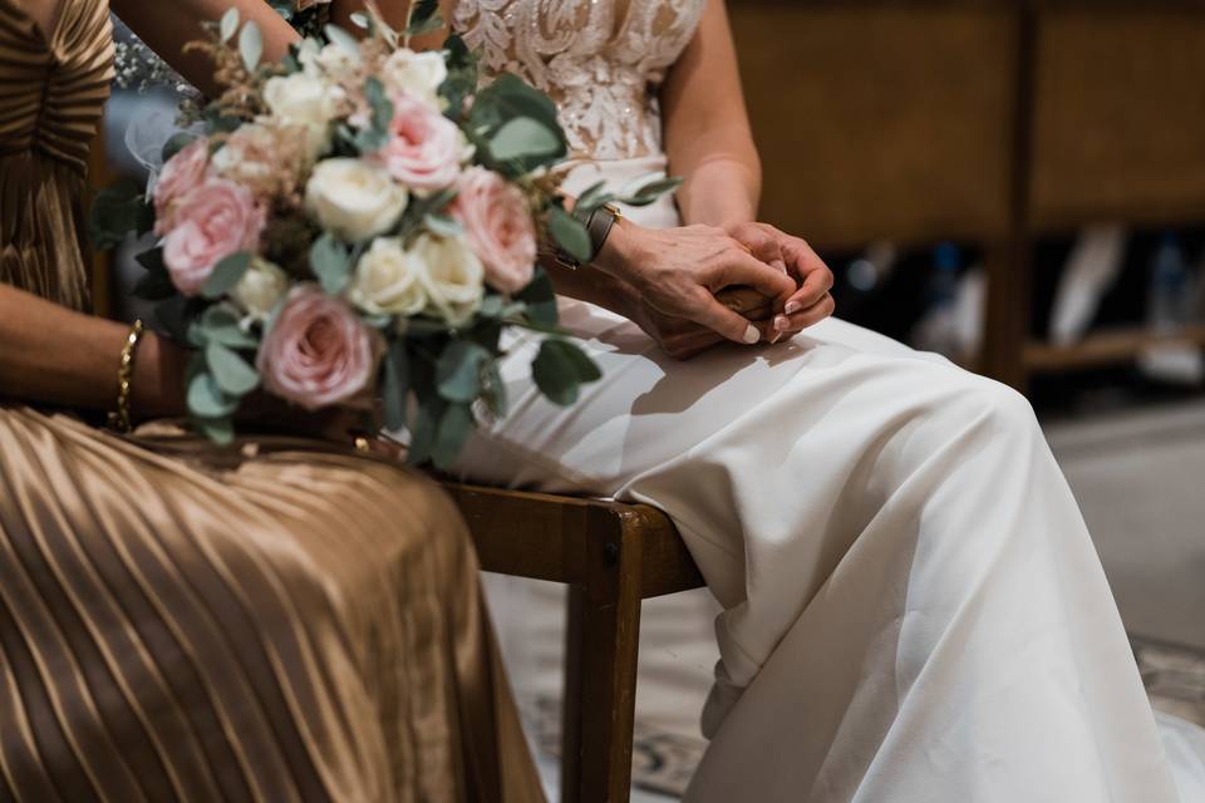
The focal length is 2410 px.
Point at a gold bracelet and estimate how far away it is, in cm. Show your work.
Pixel: (126, 379)
Edge pixels: (117, 430), (137, 320)
Span in the image = √((137 - 117)² + (430 - 320)²) = 112 px
Actual span ≈ 6.5 cm
Depth = focal length · actual span / span in the image = 2410 · 6.5 / 112 = 139.9 cm
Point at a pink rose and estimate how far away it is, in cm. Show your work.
Pixel: (315, 351)
Edge pixels: (308, 285), (323, 407)
Span in the image = √((323 - 308)² + (407 - 285)²) = 123 px
Actual span ≈ 6.6 cm
Depth = focal length · actual span / span in the image = 2410 · 6.6 / 123 = 129.3 cm
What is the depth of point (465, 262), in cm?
129.5
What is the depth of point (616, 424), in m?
1.600
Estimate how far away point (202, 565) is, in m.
1.294
